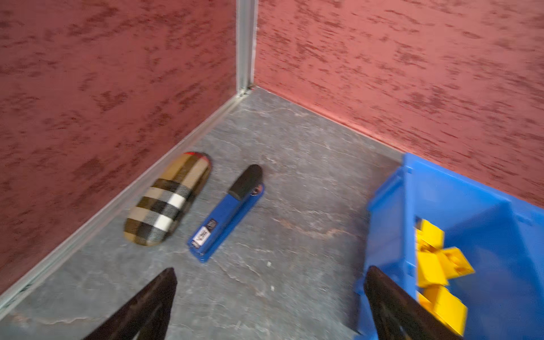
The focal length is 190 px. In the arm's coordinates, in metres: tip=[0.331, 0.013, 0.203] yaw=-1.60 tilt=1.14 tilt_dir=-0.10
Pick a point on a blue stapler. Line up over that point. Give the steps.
Blue stapler: at (228, 212)
Where the gripper would land: (247, 312)
Gap right in the picture ≈ -0.035 m
Gap up in the picture ≈ 0.106 m
Picture right, in the arm's axes = (cos(yaw), sin(yaw)) = (cos(-1.60), sin(-1.60)) = (-0.029, -1.000)
Picture up, in the arm's axes = (-sin(yaw), cos(yaw)) = (1.000, -0.029)
Move = gap right · picture right + gap up · picture up = -0.035 · (-0.029, -1.000) + 0.106 · (1.000, -0.029) = (0.107, 0.032) m
Goal = tip + move = (0.331, 0.013) + (0.107, 0.032) = (0.438, 0.045) m
Length of the move = √(0.107² + 0.032²) = 0.112 m
Lined up before the move (within 0.02 m)? 0.112 ≥ 0.02, so no
